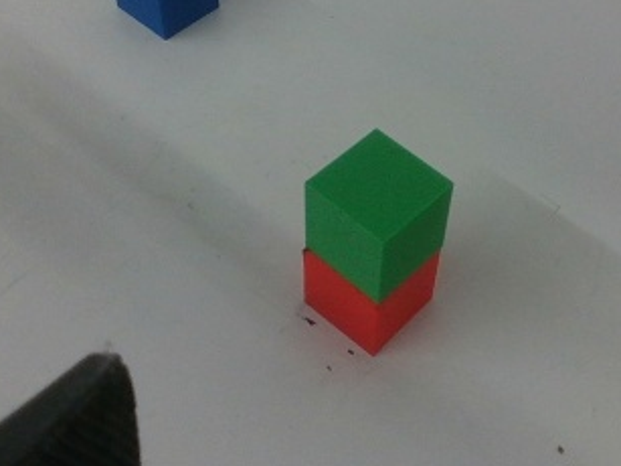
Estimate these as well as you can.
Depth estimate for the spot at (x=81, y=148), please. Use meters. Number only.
0.574

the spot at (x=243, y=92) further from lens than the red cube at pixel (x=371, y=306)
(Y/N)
Y

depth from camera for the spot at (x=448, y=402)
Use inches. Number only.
18.7

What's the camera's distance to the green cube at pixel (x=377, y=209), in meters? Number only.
0.407

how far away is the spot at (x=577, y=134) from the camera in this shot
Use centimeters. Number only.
59.8

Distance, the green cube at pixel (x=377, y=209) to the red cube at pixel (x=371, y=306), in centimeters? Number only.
6.3

